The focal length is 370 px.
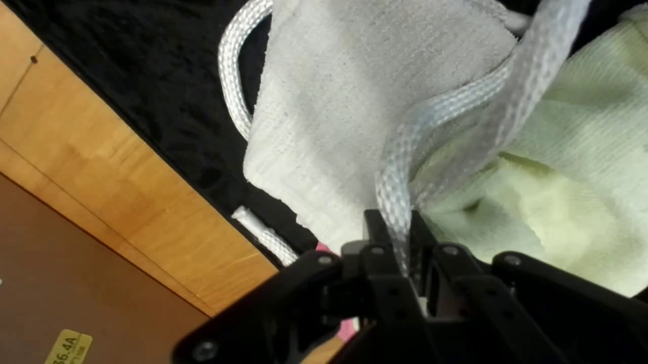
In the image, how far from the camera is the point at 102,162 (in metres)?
0.330

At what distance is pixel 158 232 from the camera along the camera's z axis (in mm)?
365

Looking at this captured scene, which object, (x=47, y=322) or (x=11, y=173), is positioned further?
(x=11, y=173)

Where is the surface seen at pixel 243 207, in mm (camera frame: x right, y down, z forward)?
(-70, 20, 318)

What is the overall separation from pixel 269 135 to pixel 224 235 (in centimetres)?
15.1

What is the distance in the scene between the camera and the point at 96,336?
0.334m

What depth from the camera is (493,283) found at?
101 mm

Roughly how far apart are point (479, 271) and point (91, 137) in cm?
32.7

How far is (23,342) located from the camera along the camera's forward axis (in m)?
0.297

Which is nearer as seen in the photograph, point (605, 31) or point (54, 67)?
point (605, 31)

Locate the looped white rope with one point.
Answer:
(445, 109)

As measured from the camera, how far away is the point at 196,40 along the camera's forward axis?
25.1 cm

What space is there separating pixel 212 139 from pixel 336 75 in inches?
5.42

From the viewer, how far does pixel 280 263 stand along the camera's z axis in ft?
1.143

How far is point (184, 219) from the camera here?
0.348 meters

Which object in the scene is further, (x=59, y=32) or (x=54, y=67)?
(x=54, y=67)

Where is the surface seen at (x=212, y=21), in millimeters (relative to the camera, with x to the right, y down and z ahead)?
(-74, -107, 242)

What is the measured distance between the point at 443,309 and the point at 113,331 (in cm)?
34.0
